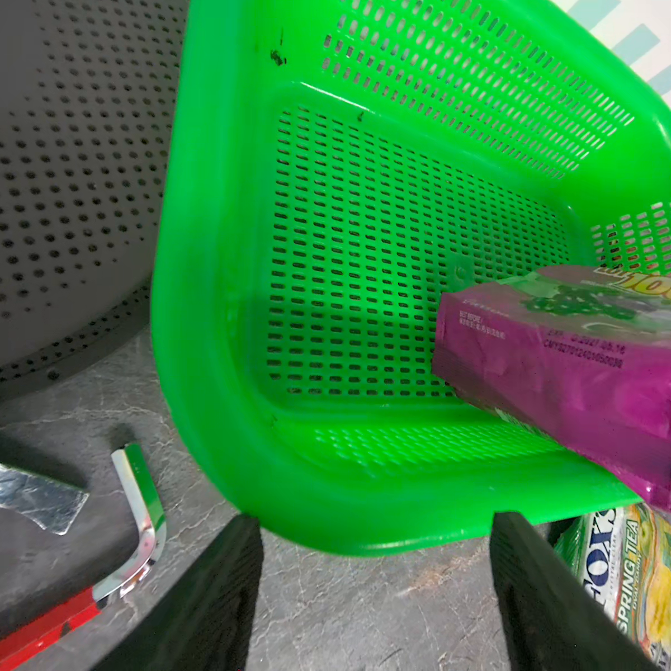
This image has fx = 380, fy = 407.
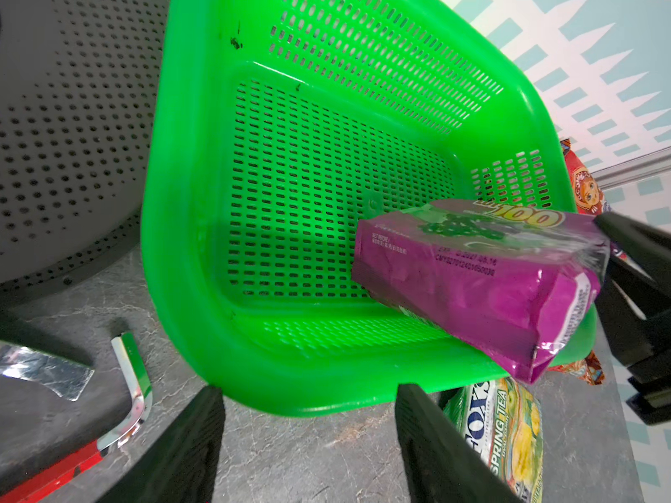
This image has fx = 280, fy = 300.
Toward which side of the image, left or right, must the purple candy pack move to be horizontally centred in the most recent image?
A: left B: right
A: left
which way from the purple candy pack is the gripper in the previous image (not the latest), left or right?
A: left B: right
A: left
